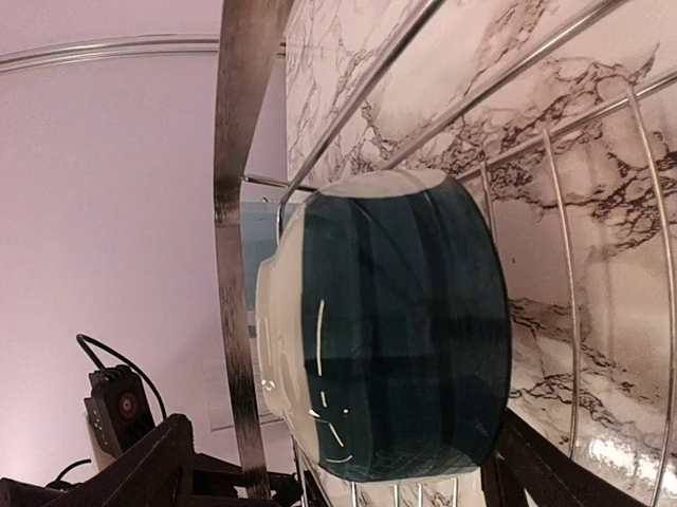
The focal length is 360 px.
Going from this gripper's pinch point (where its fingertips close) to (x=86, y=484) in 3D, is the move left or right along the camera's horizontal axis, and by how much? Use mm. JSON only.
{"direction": "left", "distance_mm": 52}

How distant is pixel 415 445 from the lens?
0.243 feet

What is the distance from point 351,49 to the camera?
28.4 centimetres

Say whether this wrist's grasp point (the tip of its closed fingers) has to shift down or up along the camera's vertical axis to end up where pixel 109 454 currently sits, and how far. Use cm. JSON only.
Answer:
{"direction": "down", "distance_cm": 7.0}

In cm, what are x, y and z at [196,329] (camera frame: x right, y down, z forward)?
(-22.8, 13.3, 58.5)

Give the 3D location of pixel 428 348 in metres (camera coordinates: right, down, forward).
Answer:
(0.021, 0.021, 0.075)

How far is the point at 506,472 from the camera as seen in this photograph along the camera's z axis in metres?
0.08

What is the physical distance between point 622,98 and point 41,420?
0.84 m

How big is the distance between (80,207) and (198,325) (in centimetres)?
29.3

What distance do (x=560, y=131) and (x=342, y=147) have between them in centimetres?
22.8

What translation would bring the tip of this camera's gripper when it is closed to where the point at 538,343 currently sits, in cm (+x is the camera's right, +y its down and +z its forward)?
(8.1, -1.5, 3.0)

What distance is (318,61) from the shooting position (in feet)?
1.22

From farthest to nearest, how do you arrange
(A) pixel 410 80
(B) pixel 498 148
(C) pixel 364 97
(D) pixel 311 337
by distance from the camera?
1. (C) pixel 364 97
2. (A) pixel 410 80
3. (B) pixel 498 148
4. (D) pixel 311 337

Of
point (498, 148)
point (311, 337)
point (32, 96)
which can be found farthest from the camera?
point (32, 96)

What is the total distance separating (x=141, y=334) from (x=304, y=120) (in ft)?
1.44

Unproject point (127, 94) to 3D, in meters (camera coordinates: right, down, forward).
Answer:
(-0.360, -0.278, 0.539)

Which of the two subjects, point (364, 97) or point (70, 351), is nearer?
point (364, 97)

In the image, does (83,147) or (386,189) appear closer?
(386,189)

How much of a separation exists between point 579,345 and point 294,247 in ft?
0.34

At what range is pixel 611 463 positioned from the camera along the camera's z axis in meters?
0.08

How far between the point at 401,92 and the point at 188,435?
8.45 inches

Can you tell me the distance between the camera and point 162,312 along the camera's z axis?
0.57 meters

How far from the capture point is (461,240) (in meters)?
0.08

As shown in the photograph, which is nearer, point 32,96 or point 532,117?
point 532,117

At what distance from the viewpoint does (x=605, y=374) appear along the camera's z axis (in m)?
0.09

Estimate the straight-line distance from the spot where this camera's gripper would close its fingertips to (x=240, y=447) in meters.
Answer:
0.11

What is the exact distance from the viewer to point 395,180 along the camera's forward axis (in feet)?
0.30
